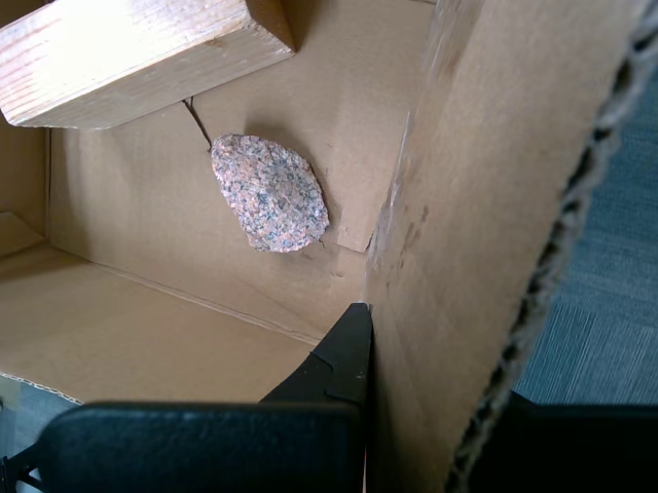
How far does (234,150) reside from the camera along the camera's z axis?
20.2cm
